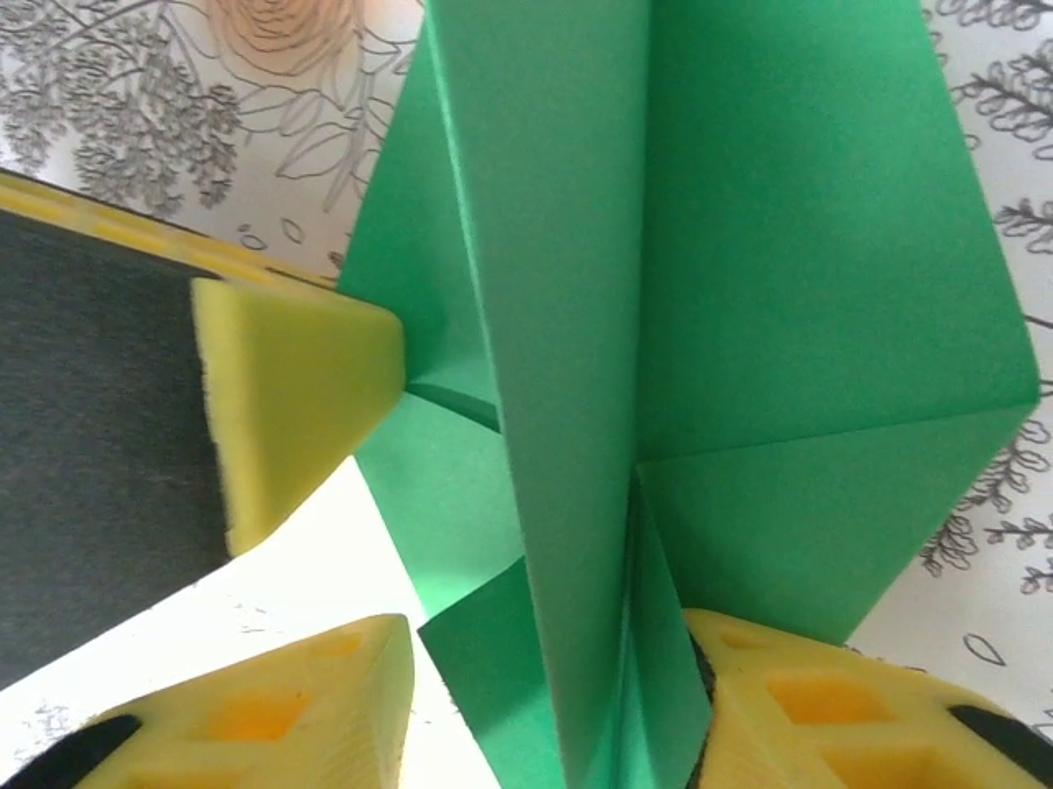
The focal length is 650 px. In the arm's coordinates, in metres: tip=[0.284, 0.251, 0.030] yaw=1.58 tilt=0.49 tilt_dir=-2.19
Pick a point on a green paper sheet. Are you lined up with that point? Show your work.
Green paper sheet: pixel (675, 239)
Spot straight below the gripper: (544, 631)
Gap right in the image ≈ 0.017 m
Gap up in the image ≈ 0.057 m
Image right, in the arm's axes = (cos(yaw), sin(yaw)) = (cos(1.58), sin(1.58)) = (-0.009, 1.000)
Image up, in the arm's axes = (-sin(yaw), cos(yaw)) = (-1.000, -0.009)
Move = gap right · image right + gap up · image up = 0.017 · (-0.009, 1.000) + 0.057 · (-1.000, -0.009) = (-0.057, 0.016) m
Goal = tip + move = (0.284, 0.251) + (-0.057, 0.016) = (0.227, 0.267) m
Distance to move = √((-0.057)² + 0.016²) = 0.059 m
Lined up (within 0.02 m)? 0.059 ≥ 0.02, so no
